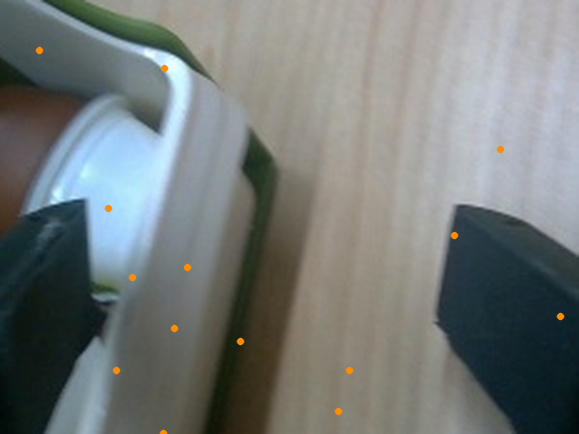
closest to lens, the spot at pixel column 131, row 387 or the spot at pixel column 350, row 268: the spot at pixel column 131, row 387
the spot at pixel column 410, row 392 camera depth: 5.0 inches
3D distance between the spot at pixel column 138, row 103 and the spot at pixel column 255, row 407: 3.7 inches
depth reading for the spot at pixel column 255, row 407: 6.2 inches
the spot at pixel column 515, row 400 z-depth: 3.3 inches
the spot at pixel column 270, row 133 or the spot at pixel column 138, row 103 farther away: the spot at pixel column 270, row 133
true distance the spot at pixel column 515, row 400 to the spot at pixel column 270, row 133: 5.2 inches
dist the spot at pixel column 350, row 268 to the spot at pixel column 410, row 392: 1.5 inches
